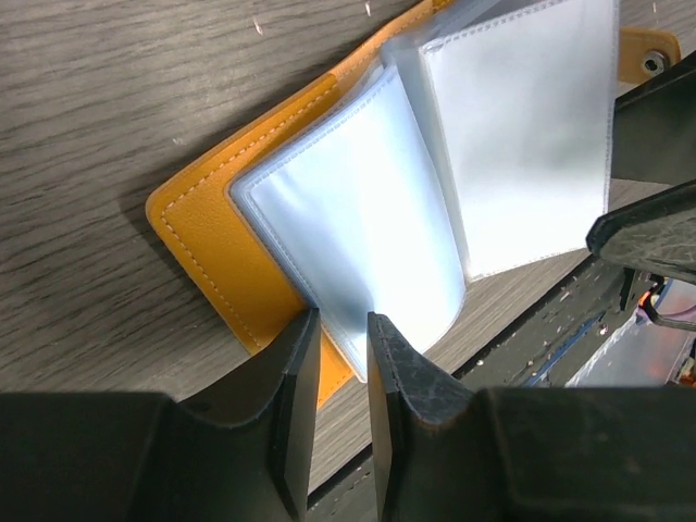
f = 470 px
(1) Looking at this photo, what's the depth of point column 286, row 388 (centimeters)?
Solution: Approx. 8.4 centimeters.
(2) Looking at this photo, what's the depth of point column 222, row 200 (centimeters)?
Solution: Approx. 11.2 centimeters.
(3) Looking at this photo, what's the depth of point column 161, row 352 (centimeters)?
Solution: Approx. 12.4 centimeters.
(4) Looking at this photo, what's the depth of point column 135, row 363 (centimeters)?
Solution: Approx. 12.1 centimeters.
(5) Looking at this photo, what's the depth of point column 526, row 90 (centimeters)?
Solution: Approx. 13.8 centimeters.
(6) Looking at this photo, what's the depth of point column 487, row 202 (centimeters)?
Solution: Approx. 15.9 centimeters.
